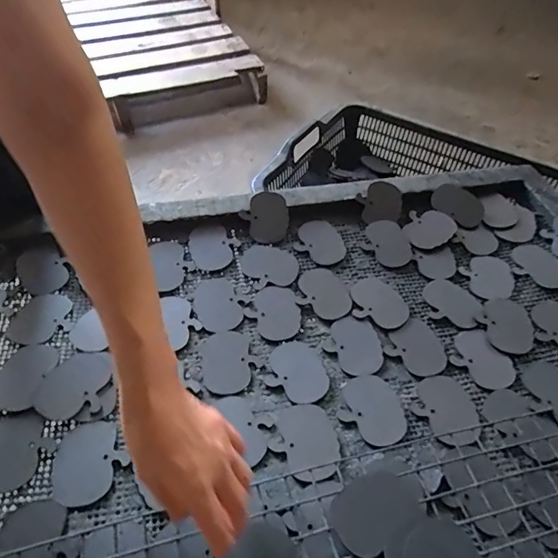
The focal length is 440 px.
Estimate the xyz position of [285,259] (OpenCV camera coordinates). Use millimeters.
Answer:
(9, -27, 615)

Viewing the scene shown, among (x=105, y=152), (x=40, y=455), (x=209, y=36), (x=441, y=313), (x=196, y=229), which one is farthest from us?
(x=209, y=36)

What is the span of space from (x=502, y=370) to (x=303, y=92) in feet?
3.485

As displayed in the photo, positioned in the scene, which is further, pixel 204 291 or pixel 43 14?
pixel 204 291

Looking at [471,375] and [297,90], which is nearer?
[471,375]

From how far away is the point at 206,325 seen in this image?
1.794ft

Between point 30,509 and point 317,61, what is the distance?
149.9cm

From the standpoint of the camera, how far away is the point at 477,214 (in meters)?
0.656

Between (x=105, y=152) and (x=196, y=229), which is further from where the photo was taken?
(x=196, y=229)

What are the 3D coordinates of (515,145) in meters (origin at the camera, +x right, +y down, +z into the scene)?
(0.580, -0.330, 1.090)

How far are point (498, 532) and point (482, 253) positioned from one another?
35.6 centimetres

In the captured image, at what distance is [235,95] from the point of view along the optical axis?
1.248 m

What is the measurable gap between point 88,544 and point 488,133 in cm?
118.4

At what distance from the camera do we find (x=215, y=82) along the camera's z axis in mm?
1235

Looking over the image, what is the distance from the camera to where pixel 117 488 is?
41.9cm

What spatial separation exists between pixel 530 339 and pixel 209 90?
1055 mm

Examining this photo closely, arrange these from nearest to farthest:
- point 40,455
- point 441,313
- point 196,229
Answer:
point 40,455
point 441,313
point 196,229

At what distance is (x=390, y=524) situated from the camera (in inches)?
15.38

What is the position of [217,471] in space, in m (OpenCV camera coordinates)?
(-0.044, 0.139, 0.321)

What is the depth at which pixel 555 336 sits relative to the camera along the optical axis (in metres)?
0.539

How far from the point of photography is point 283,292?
58.2 cm

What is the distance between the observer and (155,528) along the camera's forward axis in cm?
39.8

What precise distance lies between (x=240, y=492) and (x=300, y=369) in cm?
19.8
